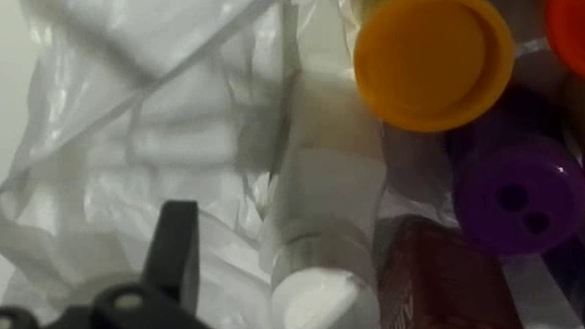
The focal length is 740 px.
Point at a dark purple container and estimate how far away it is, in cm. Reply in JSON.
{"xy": [520, 190], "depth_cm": 26.0}
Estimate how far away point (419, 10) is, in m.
0.23
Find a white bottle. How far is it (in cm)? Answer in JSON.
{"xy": [317, 229], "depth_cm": 22.7}
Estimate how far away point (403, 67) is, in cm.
24.3
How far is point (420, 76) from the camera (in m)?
0.24
